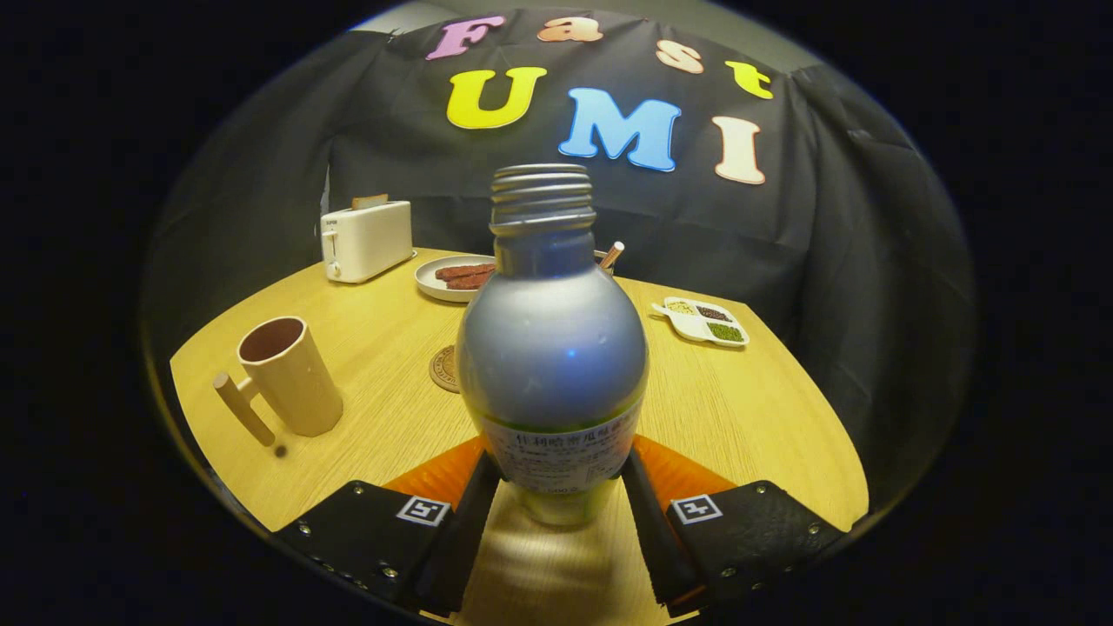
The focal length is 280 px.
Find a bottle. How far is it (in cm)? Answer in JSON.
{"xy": [551, 349], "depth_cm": 7.1}
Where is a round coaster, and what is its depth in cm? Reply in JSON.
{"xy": [444, 369], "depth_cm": 29.0}
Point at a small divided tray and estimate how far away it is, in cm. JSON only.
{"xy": [703, 322], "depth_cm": 45.0}
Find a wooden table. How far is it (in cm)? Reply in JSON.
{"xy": [740, 408], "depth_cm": 28.2}
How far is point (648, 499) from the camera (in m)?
0.08
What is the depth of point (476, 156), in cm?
66.4
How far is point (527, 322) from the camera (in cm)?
7.3
